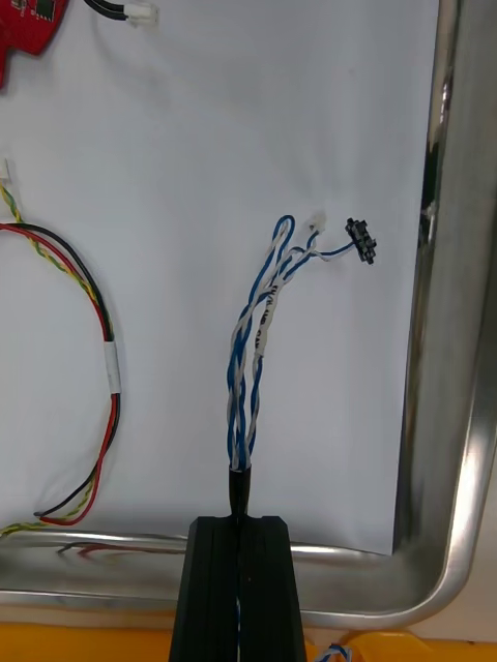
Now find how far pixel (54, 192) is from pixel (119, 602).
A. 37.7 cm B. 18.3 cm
B.
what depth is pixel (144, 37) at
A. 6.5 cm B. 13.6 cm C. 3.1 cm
B.
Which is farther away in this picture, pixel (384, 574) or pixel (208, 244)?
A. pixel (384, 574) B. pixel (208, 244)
A.
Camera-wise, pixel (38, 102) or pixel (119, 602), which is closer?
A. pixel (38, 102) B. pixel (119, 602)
A.
